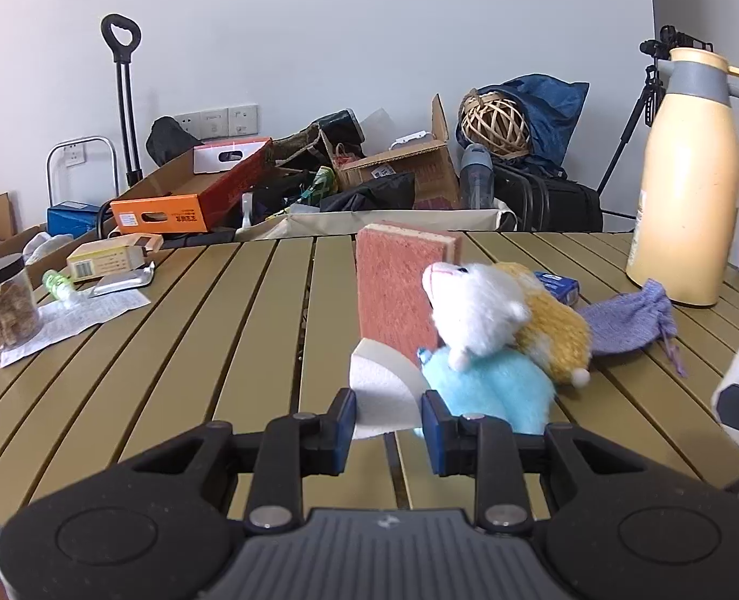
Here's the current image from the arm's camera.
Question: How far is the spot at (182, 406) from the yellow thermos jug seen at (689, 183)? Use a full sentence.
Answer: A straight line from the spot at (182, 406) to the yellow thermos jug seen at (689, 183) would be 53.9 cm long.

Question: Depth reading at the slatted table seen at (204, 328)? Use a full sentence.
Answer: Relative to the camera, the slatted table seen at (204, 328) sits at a depth of 37.1 cm.

Question: Estimate depth: the pink sponge seen at (398, 285). Use a full sentence.
Answer: Seen from the camera, the pink sponge seen at (398, 285) lies at a depth of 28.1 cm.

Question: Measure how far the purple knit pouch seen at (630, 318) and the slatted table seen at (204, 328) are from each other. Use a full sentence.
Answer: distance from the purple knit pouch seen at (630, 318) to the slatted table seen at (204, 328) is roughly 40.4 cm

Question: Which sits further from the lens, the purple knit pouch seen at (630, 318) or the spot at (609, 466)? Use a full sentence.
Answer: Of the two, the spot at (609, 466) and the purple knit pouch seen at (630, 318), the farther is the purple knit pouch seen at (630, 318).

Question: How much distance lies between the pink sponge seen at (398, 285) and the spot at (243, 246), point to point? Use a full sentence.
Answer: From the pink sponge seen at (398, 285) to the spot at (243, 246) it is 40.4 cm.

Question: How far does the yellow thermos jug seen at (689, 183) lie from the point of view of this shot? Use a full sentence.
Answer: Measured from the camera, the yellow thermos jug seen at (689, 183) is 33.2 cm away.

